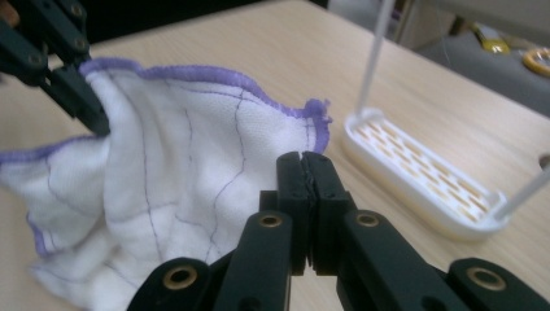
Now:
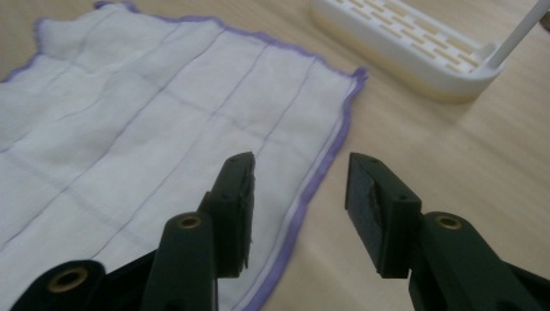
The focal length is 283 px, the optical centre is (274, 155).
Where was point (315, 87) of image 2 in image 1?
hidden
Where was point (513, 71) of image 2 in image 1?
[518, 215]
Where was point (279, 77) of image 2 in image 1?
hidden
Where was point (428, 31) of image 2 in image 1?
[441, 172]
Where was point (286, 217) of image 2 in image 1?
out of view
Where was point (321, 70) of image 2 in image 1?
hidden
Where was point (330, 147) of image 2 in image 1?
hidden
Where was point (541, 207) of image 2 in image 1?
out of view
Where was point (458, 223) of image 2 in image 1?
on the gripper
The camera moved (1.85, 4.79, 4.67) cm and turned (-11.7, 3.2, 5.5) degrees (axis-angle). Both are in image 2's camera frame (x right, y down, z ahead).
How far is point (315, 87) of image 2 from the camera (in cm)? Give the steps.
Same point in image 1: hidden, so can't triangulate
Depth by eye ≈ 21.5 cm
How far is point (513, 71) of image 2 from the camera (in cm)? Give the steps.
Same point in image 1: (518, 215)
Lens distortion: small
Without the rotation = (518, 215) rotated by (11.7, -3.2, -5.5) degrees = (490, 134)
Parallax in y = 134 − 71 = 63 px
Pixels from centre = 134 − 155 = -21 px
Depth = (focal length × move down − pixels from centre × move ahead) / parallax = (283 × 4.79 − (-21) × 4.67) / 63 = (1355.57 − (-98.07)) / 63 = 1453.64 / 63 = 23.1 cm
